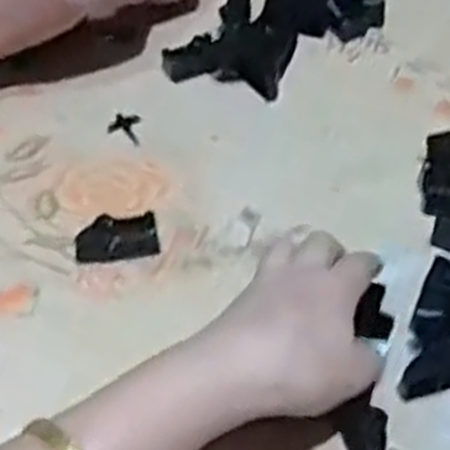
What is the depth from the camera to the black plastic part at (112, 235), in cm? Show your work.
Edge pixels: (74, 243), (157, 231)
True size across the view ~ 4.8 cm
Size in the image = sqrt((157 - 74)**2 + (243 - 231)**2) = 84 px
Focal length ~ 920 px
Depth = focal length * true size / size in the image = 920 * 4.8 / 84 = 52.6 cm
